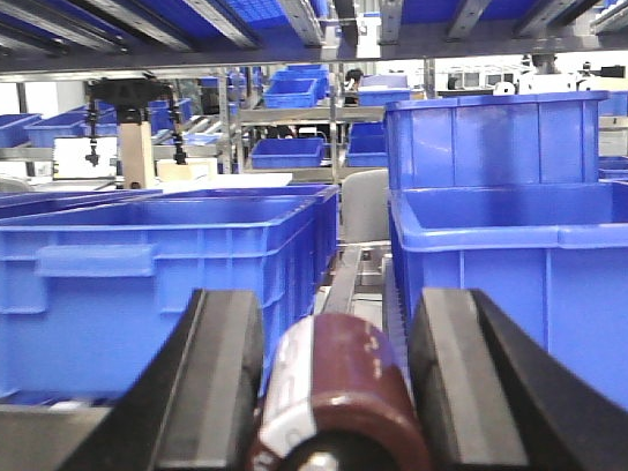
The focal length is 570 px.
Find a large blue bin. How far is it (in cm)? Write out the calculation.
Location: (526, 139)
Edges: (387, 144), (597, 136)
Apparent span = √((597 − 387)² + (144 − 136)²) = 210 px
Actual span ≈ 31.6 cm
Depth = focal length × actual span ÷ apparent span = 570 × 31.6 ÷ 210 = 85.8 cm
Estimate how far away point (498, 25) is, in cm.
120.7
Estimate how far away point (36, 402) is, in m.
0.57
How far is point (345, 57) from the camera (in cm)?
126.3
